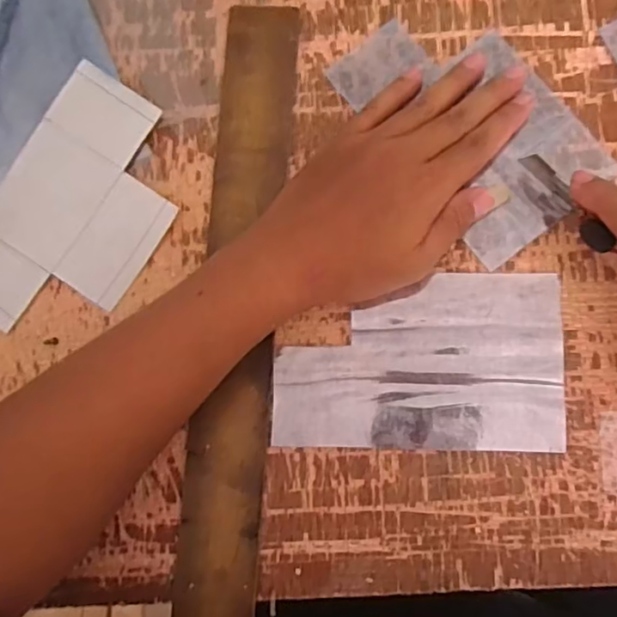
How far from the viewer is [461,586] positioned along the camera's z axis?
31.5 centimetres

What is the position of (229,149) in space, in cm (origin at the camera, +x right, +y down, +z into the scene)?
(-4.9, -10.1, 37.4)

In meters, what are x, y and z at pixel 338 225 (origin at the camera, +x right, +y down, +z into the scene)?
(0.017, -0.045, 0.310)

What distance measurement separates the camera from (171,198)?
0.373 m

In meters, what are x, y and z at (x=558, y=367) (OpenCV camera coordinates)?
(0.147, 0.035, 0.318)

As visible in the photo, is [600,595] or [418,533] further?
[600,595]

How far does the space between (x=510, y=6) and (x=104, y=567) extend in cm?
43.3

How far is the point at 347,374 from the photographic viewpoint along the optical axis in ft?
1.117

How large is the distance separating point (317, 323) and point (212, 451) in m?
0.098

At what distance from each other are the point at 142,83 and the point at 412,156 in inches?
7.54

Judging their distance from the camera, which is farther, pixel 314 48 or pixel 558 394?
pixel 314 48

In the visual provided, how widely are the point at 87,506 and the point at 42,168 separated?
212mm

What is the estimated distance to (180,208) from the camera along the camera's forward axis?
372 millimetres

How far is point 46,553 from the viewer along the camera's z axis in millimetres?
302

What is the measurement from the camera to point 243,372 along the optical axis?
350mm

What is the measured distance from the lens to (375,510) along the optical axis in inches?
12.94

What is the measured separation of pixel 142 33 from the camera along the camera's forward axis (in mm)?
401

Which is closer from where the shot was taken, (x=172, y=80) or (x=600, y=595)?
(x=172, y=80)

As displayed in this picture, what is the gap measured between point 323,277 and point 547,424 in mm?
156

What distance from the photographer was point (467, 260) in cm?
34.1

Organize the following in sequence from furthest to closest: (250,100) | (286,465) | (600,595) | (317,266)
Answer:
(600,595) → (250,100) → (286,465) → (317,266)

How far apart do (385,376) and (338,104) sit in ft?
0.589

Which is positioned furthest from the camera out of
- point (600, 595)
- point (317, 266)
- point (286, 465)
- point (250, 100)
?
point (600, 595)
